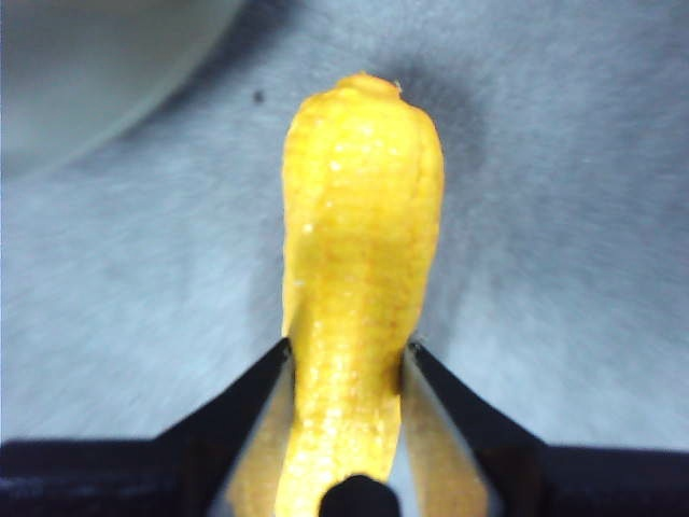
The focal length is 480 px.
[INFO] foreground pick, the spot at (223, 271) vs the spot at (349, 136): The spot at (349, 136)
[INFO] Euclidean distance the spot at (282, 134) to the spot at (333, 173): 5.4 centimetres
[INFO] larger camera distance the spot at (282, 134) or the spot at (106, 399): The spot at (106, 399)
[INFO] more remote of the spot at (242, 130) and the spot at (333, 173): The spot at (242, 130)
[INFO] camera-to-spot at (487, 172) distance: 15.4 centimetres
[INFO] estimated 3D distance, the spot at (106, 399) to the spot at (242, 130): 11.4 centimetres
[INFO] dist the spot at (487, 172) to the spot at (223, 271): 9.5 centimetres
